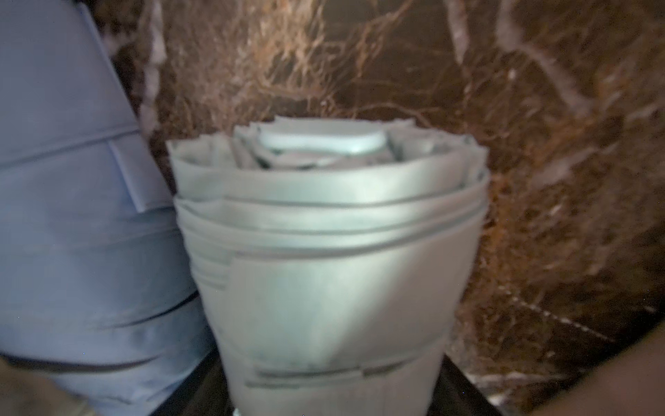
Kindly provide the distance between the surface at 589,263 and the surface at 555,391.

0.063 meters

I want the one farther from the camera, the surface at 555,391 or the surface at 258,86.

the surface at 555,391

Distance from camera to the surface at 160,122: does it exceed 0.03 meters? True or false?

true

